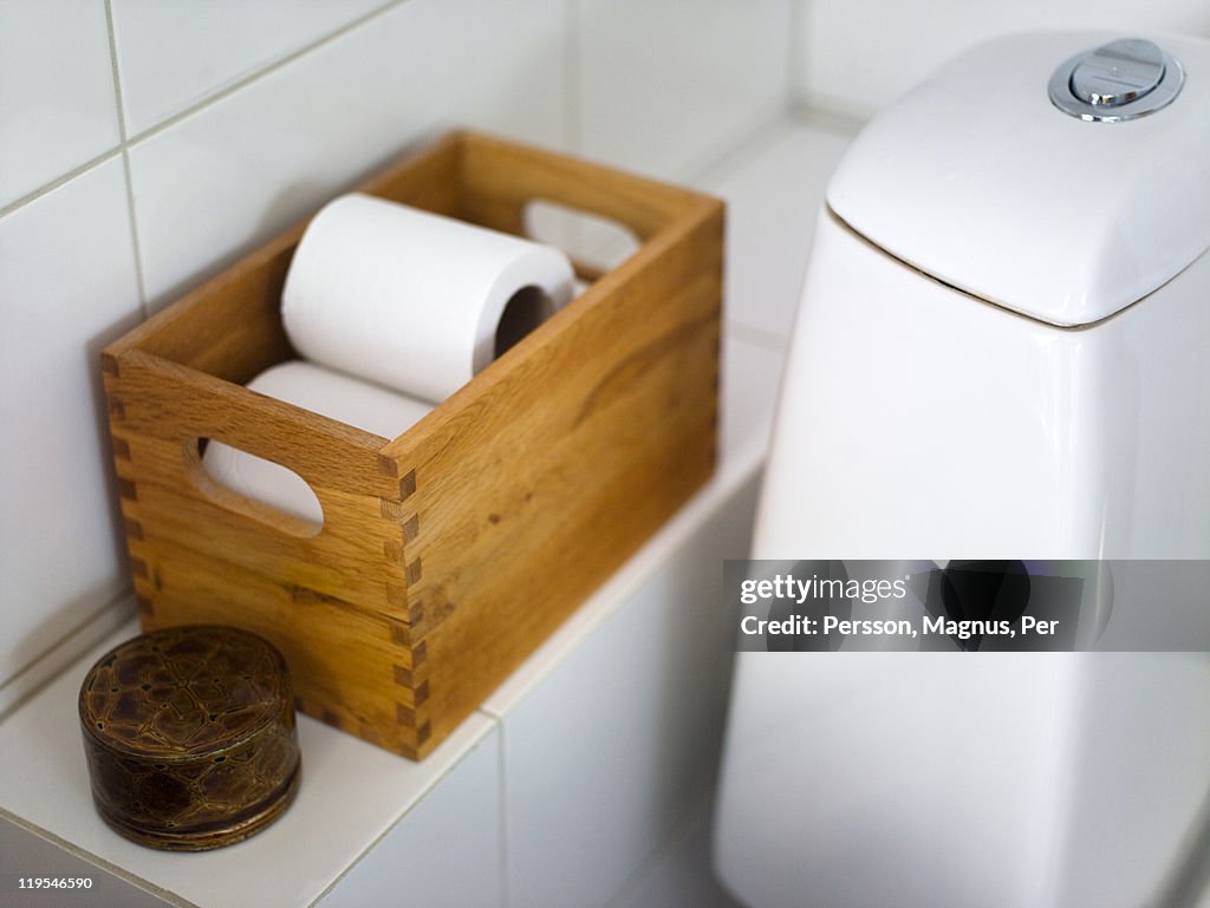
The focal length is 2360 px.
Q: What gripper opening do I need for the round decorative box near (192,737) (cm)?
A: 9 cm
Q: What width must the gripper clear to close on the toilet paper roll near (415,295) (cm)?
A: 8 cm
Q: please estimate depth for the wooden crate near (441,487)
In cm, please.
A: 98 cm
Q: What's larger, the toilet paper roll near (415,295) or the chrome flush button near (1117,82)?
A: the toilet paper roll
